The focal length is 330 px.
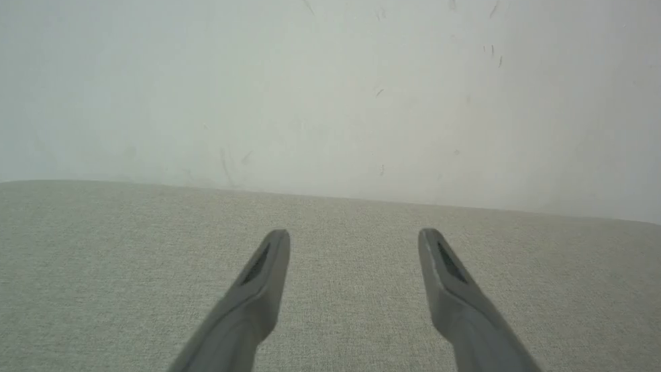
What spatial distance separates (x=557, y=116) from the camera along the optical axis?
52.9 centimetres

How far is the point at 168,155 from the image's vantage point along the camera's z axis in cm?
56.0

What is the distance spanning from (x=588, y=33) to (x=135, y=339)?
669mm

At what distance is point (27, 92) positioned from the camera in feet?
1.672

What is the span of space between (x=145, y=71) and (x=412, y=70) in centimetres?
38.6

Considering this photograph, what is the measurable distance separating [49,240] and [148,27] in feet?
1.008

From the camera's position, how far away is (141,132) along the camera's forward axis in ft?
1.776

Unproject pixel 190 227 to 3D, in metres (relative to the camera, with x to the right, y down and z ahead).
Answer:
(-0.138, 0.042, 0.343)

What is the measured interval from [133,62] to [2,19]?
17.2 cm

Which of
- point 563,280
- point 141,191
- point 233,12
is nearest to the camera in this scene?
point 563,280

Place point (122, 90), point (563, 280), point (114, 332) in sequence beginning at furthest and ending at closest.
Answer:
point (122, 90), point (563, 280), point (114, 332)

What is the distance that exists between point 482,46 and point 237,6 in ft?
1.158

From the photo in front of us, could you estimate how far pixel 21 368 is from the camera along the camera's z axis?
0.658ft

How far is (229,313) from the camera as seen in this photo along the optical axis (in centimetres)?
7.6

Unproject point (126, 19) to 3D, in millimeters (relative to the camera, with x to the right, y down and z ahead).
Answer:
(-272, -222, 467)

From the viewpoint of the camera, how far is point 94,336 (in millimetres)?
222

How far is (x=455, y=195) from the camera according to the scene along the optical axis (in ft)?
1.965

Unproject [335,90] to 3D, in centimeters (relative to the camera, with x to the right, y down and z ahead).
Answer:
(0.8, -14.5, 51.1)

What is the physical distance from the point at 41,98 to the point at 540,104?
771mm

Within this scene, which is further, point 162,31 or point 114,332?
point 162,31

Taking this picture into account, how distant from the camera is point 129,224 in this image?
0.343 m

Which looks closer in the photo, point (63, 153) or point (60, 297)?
point (60, 297)
